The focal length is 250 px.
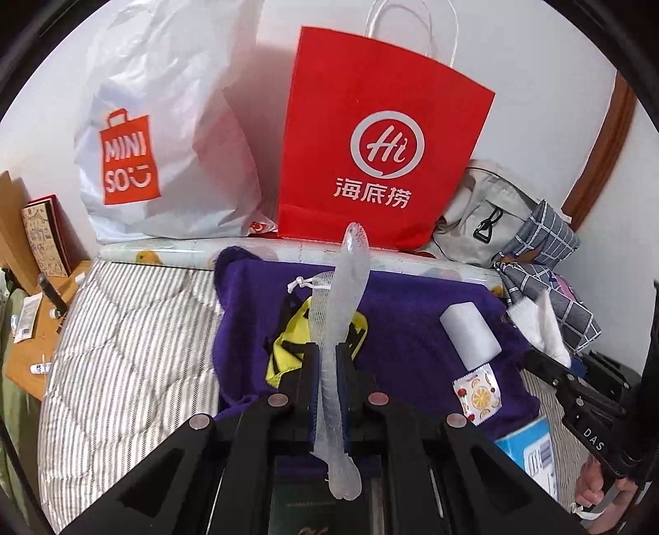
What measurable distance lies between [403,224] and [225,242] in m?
0.232

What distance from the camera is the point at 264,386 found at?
0.686ft

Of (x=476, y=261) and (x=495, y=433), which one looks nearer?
(x=495, y=433)

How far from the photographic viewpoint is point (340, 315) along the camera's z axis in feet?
0.422

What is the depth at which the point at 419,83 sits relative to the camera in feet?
0.603

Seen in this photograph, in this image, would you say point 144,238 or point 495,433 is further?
point 144,238

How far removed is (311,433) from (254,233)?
11.71 inches

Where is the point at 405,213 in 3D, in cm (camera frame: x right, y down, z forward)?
(10.7, -9.7, 31.5)

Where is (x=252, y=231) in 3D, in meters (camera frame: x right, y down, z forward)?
(-0.096, -0.072, 0.317)

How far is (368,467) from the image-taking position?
0.537 feet

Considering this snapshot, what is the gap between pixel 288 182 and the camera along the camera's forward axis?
280 millimetres

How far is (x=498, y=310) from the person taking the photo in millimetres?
289

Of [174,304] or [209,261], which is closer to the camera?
[174,304]

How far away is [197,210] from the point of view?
0.242 meters

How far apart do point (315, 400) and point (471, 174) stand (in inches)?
14.61

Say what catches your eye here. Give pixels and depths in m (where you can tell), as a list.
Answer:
- white plastic bag (164, 136): 0.162 m
- red paper bag (383, 140): 0.237 m
- striped bed (124, 338): 0.206 m
- thin clear mesh sleeve (340, 328)
- white block (470, 333): 0.259 m

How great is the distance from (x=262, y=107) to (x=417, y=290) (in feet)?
0.995

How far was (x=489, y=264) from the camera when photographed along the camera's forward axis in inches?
14.37
